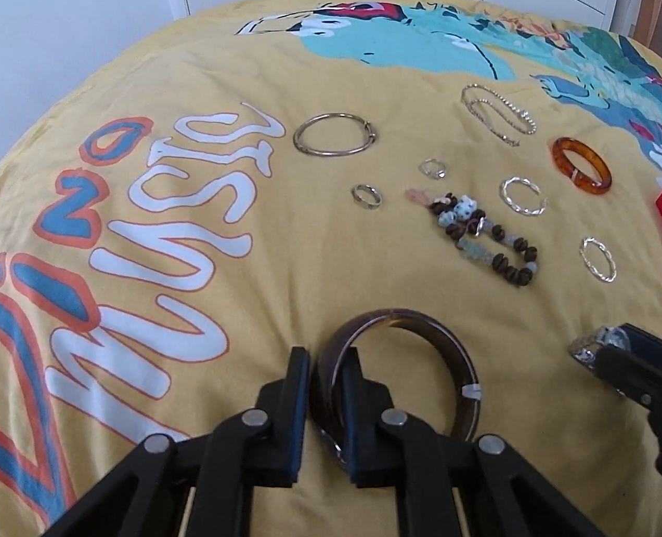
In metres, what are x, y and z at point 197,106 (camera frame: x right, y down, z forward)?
(-0.135, -0.166, 0.275)

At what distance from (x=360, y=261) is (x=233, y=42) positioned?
0.46 metres

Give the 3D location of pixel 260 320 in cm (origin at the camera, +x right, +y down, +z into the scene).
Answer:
(-3.4, 2.5, 15.0)

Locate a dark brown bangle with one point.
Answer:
(454, 354)

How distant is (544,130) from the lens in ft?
0.86

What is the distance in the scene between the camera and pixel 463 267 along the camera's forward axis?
176mm

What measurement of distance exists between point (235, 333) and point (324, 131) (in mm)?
189

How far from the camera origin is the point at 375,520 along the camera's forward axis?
0.10 meters

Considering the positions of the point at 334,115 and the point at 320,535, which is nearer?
the point at 320,535

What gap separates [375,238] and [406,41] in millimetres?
403

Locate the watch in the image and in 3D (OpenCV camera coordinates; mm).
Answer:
[589, 347], at (138, 41, 125)

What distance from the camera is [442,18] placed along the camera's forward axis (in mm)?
495

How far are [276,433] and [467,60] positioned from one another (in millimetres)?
495

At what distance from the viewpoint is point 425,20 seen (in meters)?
0.48

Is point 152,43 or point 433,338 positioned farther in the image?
point 152,43

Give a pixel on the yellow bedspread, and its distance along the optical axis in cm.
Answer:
(224, 317), 15.1 cm

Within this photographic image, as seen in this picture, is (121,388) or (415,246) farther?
(415,246)

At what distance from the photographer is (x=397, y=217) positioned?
200 millimetres

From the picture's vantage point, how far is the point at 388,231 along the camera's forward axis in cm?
19.0

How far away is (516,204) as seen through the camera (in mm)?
206
